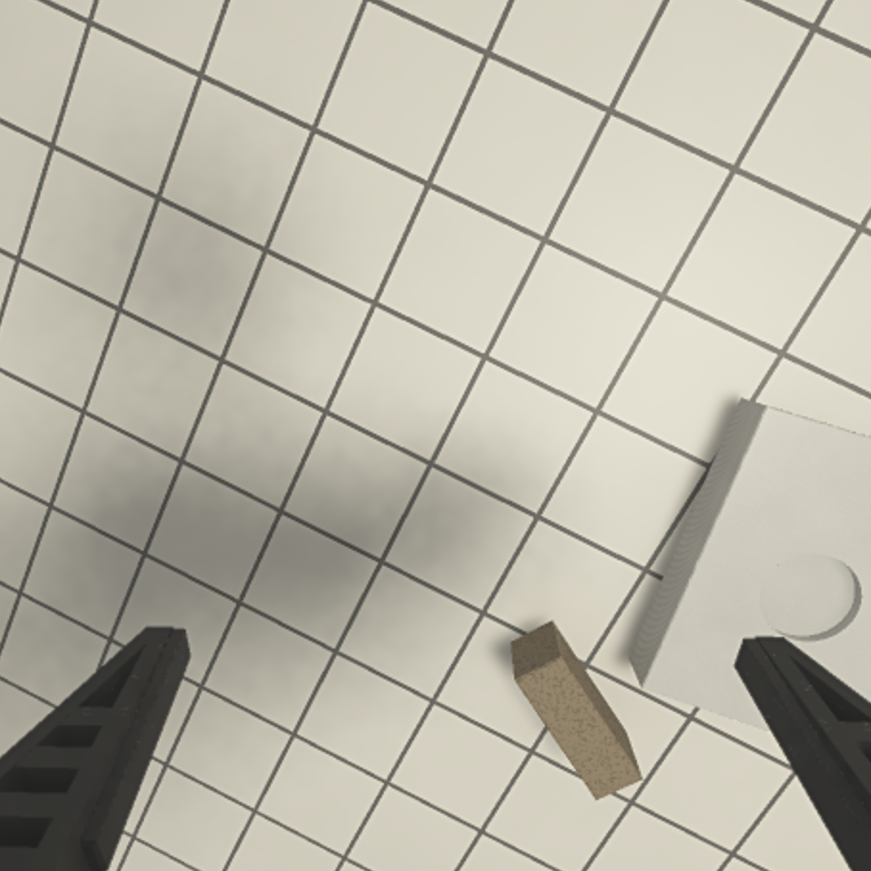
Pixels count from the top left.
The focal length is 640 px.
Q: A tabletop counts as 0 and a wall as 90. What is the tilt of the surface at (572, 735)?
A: 0 deg
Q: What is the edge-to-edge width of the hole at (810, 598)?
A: 0.034 m
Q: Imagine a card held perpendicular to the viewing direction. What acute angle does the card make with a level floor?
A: 12 deg
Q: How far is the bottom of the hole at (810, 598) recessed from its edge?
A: 0.004 m
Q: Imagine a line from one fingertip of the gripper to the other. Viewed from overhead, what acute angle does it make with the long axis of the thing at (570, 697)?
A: 56 deg
